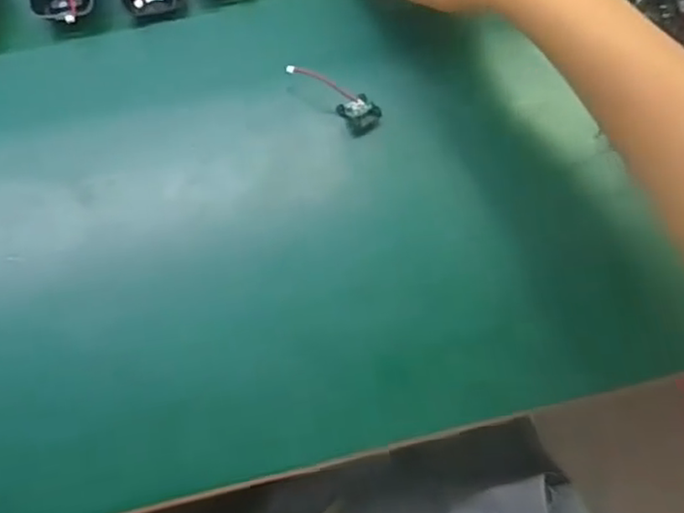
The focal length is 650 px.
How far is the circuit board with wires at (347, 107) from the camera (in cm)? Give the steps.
Opposite edges: (289, 65), (364, 136)
Physical size: about 6.6 cm
Size in pixels = sqrt((364 - 289)^2 + (136 - 65)^2) = 103 px
Distance from the camera = focal length * physical size / size in pixels = 650 * 6.6 / 103 = 41.7 cm
